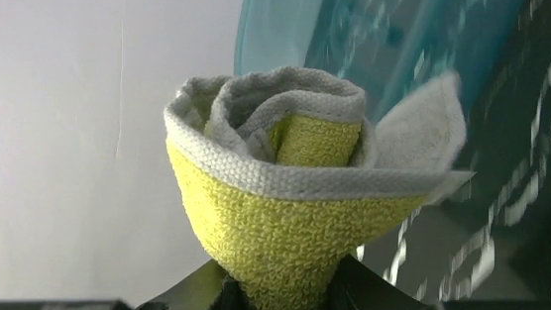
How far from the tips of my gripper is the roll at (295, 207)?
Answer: roughly 70 mm
